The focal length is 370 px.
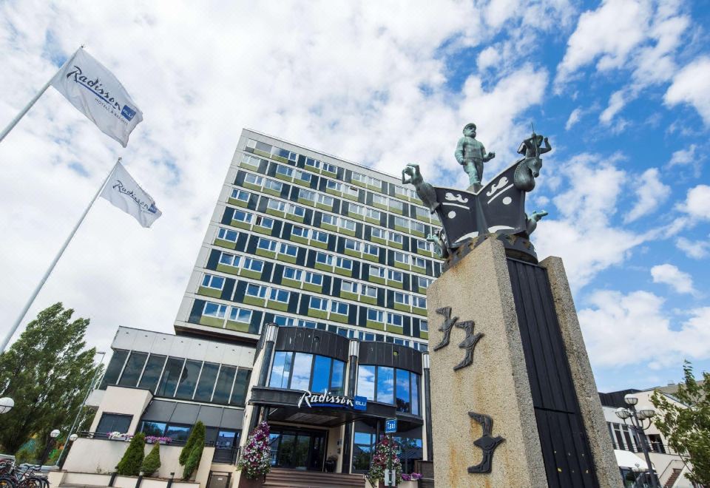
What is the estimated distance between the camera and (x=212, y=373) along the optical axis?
29.6m

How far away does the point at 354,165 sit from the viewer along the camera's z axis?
50.7 metres

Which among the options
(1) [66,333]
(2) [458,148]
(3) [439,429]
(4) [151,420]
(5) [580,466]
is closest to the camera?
(5) [580,466]

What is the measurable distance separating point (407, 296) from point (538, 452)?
133ft

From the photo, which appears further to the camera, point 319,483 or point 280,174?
point 280,174

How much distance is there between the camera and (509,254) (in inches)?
206

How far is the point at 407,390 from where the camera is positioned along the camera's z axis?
26.9 metres

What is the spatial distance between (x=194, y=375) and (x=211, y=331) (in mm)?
5117

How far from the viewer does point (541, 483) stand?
11.5 feet

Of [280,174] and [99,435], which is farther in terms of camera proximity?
[280,174]

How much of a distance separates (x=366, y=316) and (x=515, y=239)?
1419 inches

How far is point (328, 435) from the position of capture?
26125 mm

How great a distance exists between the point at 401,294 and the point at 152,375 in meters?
26.1

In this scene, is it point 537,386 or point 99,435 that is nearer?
point 537,386

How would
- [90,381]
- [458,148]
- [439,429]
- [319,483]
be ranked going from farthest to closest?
[90,381], [319,483], [458,148], [439,429]

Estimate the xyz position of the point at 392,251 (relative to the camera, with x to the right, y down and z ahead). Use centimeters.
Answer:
(462, 87, 4600)

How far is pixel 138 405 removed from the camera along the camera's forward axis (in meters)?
23.9

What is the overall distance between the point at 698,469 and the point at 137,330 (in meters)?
33.6

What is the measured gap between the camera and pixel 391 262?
148 feet

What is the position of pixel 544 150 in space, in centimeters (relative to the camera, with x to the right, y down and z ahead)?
(263, -130, 515)

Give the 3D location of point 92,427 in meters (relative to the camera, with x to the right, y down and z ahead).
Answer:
(-15.92, 11.13, 22.52)

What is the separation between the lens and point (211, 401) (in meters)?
28.7

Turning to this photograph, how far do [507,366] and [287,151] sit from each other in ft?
151
